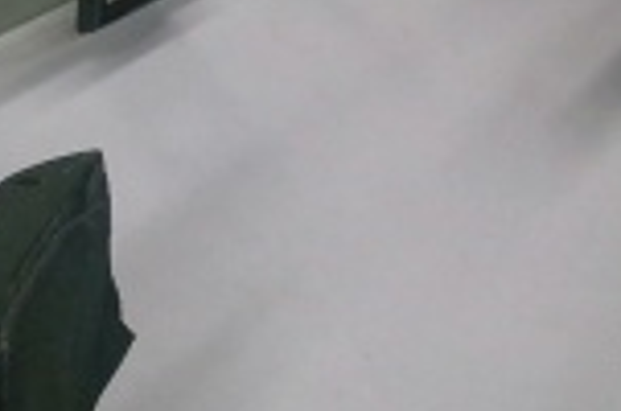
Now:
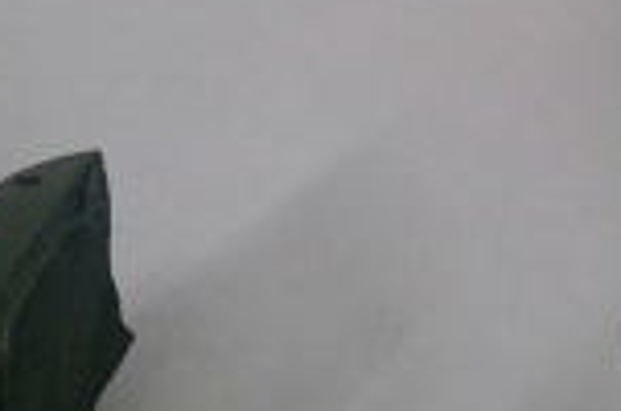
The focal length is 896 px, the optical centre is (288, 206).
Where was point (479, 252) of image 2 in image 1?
out of view
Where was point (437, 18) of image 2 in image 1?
out of view
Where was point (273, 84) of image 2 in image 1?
out of view
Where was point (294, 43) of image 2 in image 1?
out of view
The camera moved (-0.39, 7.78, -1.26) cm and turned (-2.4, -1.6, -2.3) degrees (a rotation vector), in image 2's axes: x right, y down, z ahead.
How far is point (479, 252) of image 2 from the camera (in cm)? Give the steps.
Same point in image 1: out of view, so can't triangulate
Depth by eye ≈ 15.3 cm
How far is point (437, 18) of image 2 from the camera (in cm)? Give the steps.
Same point in image 1: out of view, so can't triangulate
Depth by eye ≈ 17.8 cm
